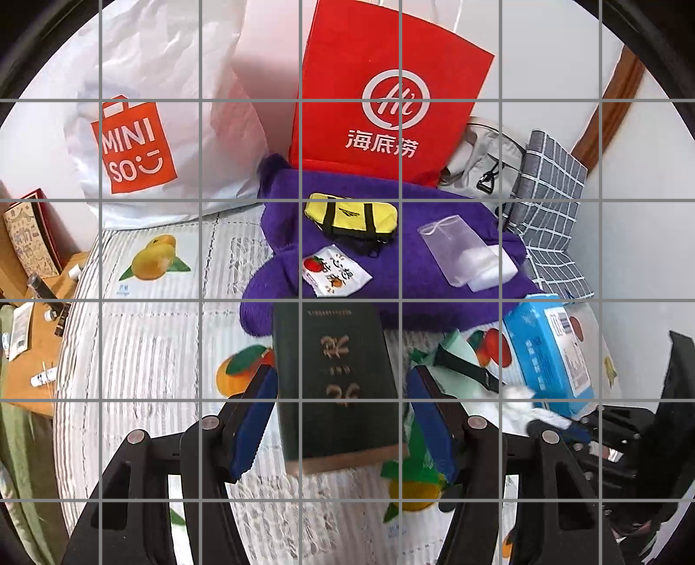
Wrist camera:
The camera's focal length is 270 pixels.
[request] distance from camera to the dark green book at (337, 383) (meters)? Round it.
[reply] about 0.16 meters
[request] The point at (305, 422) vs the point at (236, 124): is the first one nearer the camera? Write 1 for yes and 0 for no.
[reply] 1
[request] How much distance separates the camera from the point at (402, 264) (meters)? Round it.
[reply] about 0.31 meters
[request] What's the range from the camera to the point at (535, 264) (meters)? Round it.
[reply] about 0.37 meters
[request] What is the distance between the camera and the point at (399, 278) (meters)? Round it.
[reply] about 0.30 meters
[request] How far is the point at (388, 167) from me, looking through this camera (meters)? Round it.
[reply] about 0.34 meters
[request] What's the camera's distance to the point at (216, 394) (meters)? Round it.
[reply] about 0.20 meters
